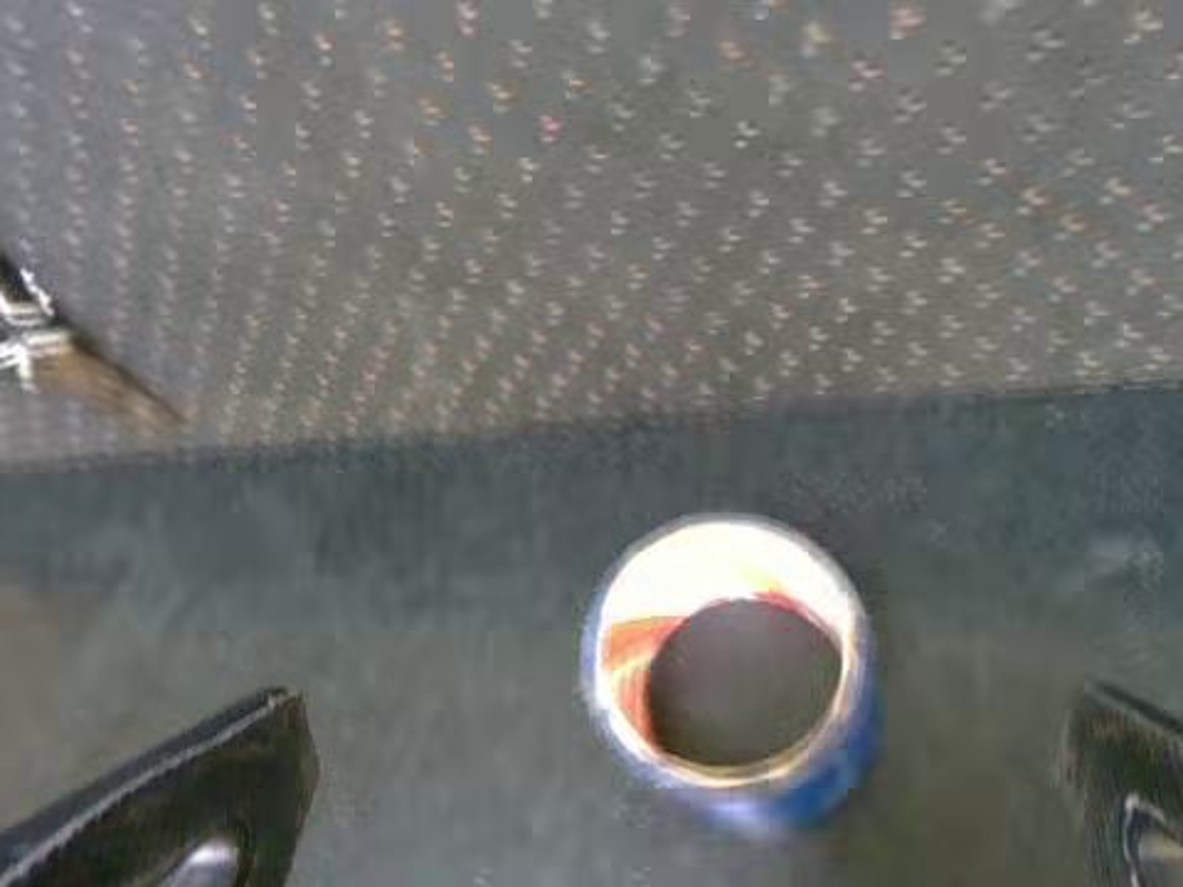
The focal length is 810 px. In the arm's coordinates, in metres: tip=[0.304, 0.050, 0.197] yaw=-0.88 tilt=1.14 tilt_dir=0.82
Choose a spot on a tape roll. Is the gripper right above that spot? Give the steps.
Tape roll: at (728, 678)
Spot straight below the gripper: below the image
Gap right in the image ≈ -0.038 m
Gap up in the image ≈ 0.078 m
Image right, in the arm's axes = (cos(yaw), sin(yaw)) = (cos(-0.88), sin(-0.88)) = (0.637, -0.771)
Image up, in the arm's axes = (-sin(yaw), cos(yaw)) = (0.771, 0.637)
Move = gap right × image right + gap up × image up = -0.038 × (0.637, -0.771) + 0.078 × (0.771, 0.637) = (0.036, 0.079) m
Goal = tip + move = (0.304, 0.050) + (0.036, 0.079) = (0.340, 0.129) m
Length of the move = √(0.036² + 0.079²) = 0.087 m
Lined up (within 0.02 m)? 0.087 ≥ 0.02, so no
